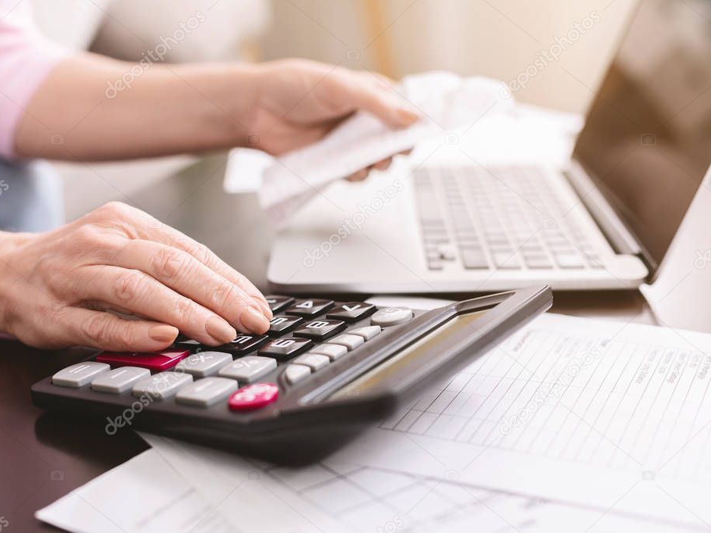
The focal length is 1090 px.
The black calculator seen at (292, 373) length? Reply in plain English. That's around 18.1 centimetres.
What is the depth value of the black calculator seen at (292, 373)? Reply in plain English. The black calculator seen at (292, 373) sits about 37.4 centimetres away.
